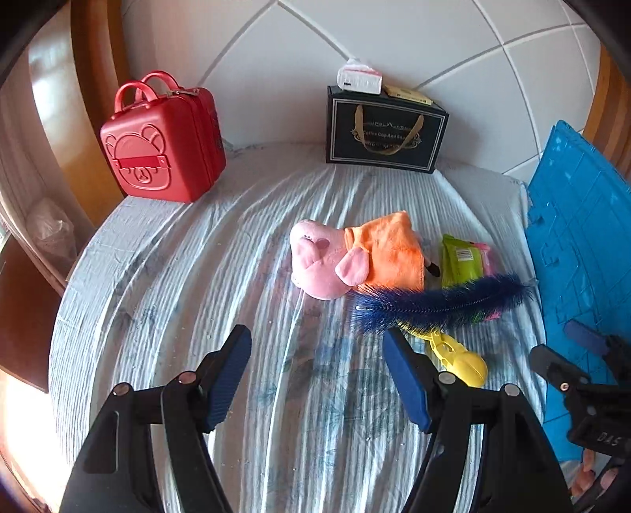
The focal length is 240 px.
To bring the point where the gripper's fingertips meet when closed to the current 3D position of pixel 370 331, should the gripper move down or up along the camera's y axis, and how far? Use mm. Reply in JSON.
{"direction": "down", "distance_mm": 49}

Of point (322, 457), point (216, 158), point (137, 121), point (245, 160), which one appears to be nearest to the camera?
point (322, 457)

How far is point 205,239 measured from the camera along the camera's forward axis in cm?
39.6

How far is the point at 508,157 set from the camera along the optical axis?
55.0 centimetres

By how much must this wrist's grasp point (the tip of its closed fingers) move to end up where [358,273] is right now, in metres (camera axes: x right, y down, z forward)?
(0.051, -0.026, 0.148)

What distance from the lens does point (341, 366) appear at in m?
0.271

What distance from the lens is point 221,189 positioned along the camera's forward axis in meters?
0.484

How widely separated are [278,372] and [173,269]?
0.804ft

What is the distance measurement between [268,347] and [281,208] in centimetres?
25.7

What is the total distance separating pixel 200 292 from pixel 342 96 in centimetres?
45.0

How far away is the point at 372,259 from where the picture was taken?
279 mm

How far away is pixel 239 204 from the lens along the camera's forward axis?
17.70 inches

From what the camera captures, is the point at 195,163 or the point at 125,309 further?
the point at 195,163

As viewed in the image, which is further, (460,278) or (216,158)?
(216,158)

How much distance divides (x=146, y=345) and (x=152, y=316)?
47 mm

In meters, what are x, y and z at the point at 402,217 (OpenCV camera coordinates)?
(0.114, -0.063, 0.297)

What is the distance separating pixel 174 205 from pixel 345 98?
0.430 m

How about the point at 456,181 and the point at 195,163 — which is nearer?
the point at 195,163

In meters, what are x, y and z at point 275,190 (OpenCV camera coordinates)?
(-0.082, -0.155, 0.477)

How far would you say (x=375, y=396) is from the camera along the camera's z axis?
247 millimetres

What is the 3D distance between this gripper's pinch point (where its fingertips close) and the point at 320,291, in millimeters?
168

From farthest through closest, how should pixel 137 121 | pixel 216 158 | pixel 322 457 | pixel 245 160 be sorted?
pixel 245 160, pixel 216 158, pixel 137 121, pixel 322 457

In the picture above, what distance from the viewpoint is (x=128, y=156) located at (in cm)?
35.4

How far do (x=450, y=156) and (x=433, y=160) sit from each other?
17.5cm

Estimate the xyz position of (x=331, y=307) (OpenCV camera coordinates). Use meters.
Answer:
(0.022, 0.055, 0.318)

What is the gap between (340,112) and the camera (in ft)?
1.419

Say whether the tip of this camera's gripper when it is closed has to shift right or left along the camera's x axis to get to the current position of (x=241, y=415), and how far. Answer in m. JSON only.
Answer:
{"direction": "left", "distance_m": 0.085}
